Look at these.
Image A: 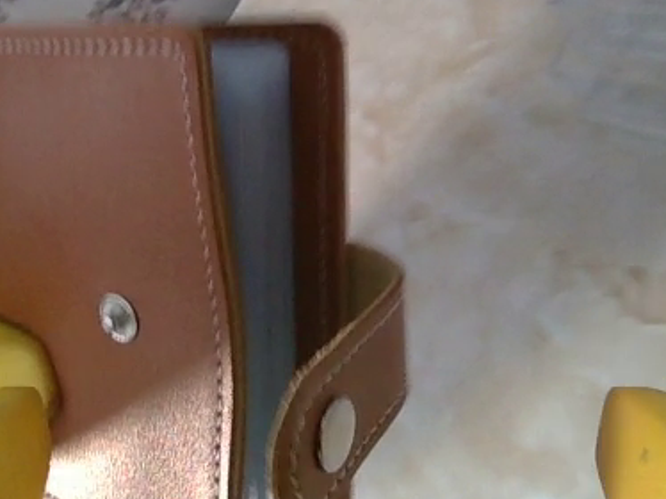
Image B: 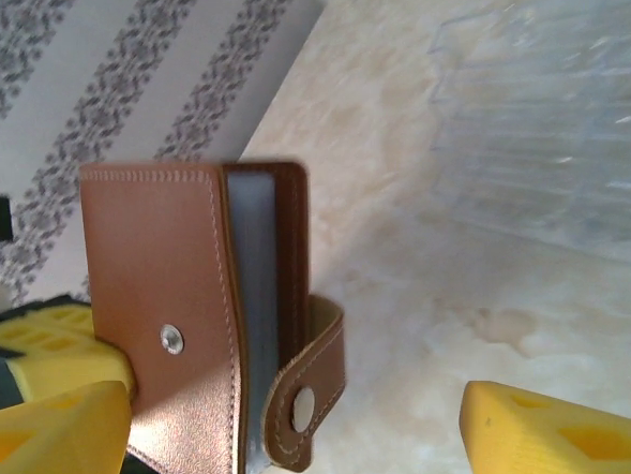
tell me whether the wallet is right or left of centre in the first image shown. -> Left.
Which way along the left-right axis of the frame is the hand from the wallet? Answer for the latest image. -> Right.
